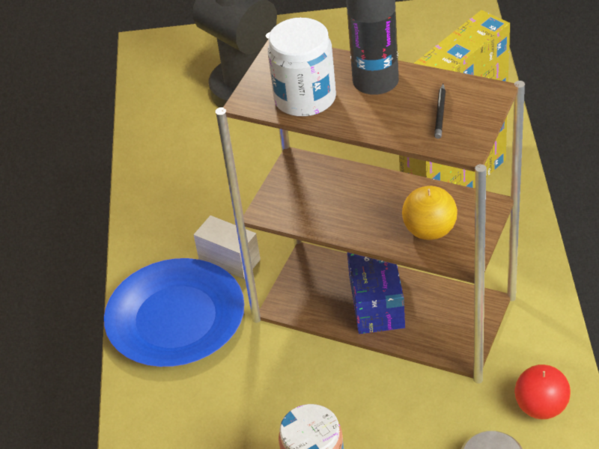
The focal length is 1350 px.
* **the jar at <301, 66>/the plate at <174, 312> farther from lens:** the plate
* **the box at <376, 294> rearward offset from the pen at <439, 112>:** 26 centimetres
* **nearest to cam (the point at <382, 349>|the point at <508, 126>):** the point at <382, 349>
* **3D distance between the jar at <301, 66> and the plate at <174, 312>:** 55 centimetres
